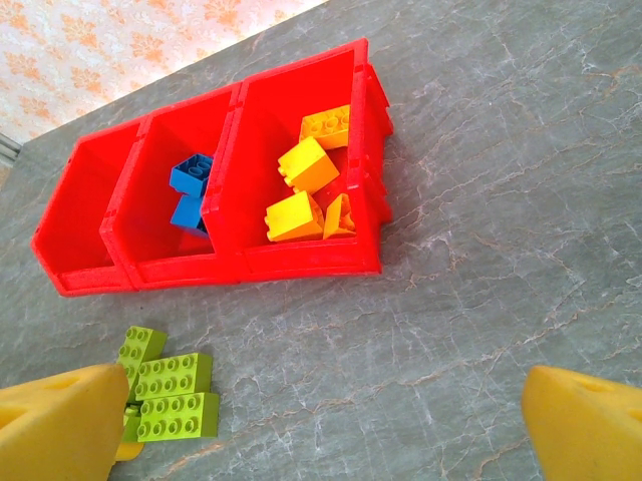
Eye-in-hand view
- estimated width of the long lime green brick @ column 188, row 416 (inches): 1.2
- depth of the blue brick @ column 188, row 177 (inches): 14.2
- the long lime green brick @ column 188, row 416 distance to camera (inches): 11.7
